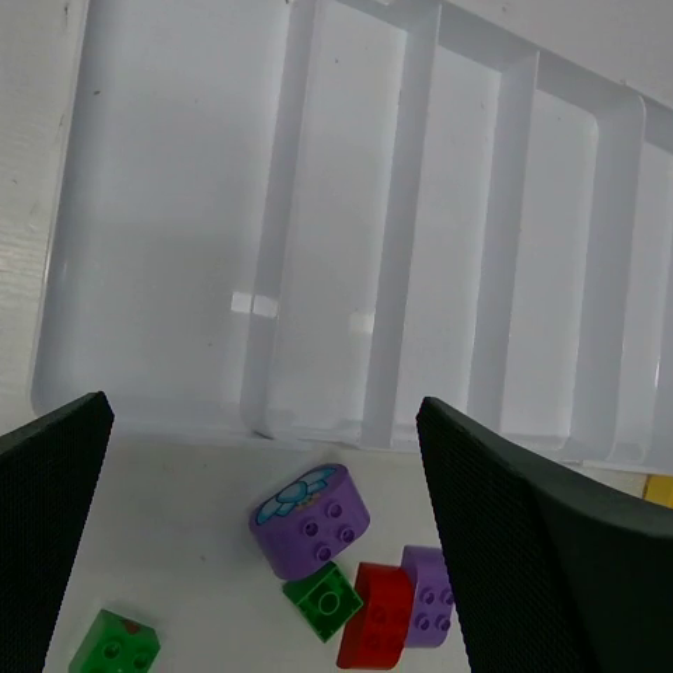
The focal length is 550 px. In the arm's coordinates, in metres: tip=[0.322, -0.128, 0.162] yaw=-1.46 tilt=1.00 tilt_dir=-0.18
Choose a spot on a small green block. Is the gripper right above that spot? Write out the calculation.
Small green block: pixel (323, 596)
Going straight down, the gripper lands at: (156, 386)
Error right in the picture ≈ 0.092 m
Error up in the picture ≈ -0.116 m
Picture right, in the arm's axes = (cos(yaw), sin(yaw)) = (cos(-1.46), sin(-1.46)) = (0.111, -0.994)
Picture up, in the arm's axes = (-sin(yaw), cos(yaw)) = (0.994, 0.111)
Move = error right × picture right + error up × picture up = 0.092 × (0.111, -0.994) + (-0.116) × (0.994, 0.111) = (-0.105, -0.104) m
New position = tip + move = (0.322, -0.128) + (-0.105, -0.104) = (0.217, -0.232) m
Distance to move = √((-0.105)² + (-0.104)²) = 0.148 m
Lined up (within 0.02 m)? 0.148 ≥ 0.02, so no
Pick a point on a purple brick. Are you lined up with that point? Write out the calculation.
Purple brick: pixel (317, 515)
Going straight down, the gripper lands at: (156, 386)
Error right in the picture ≈ 0.077 m
Error up in the picture ≈ -0.065 m
Picture right, in the arm's axes = (cos(yaw), sin(yaw)) = (cos(-1.46), sin(-1.46)) = (0.111, -0.994)
Picture up, in the arm's axes = (-sin(yaw), cos(yaw)) = (0.994, 0.111)
Move = error right × picture right + error up × picture up = 0.077 × (0.111, -0.994) + (-0.065) × (0.994, 0.111) = (-0.056, -0.084) m
New position = tip + move = (0.322, -0.128) + (-0.056, -0.084) = (0.266, -0.212) m
Distance to move = √((-0.056)² + (-0.084)²) = 0.101 m
Lined up (within 0.02 m)? 0.101 ≥ 0.02, so no
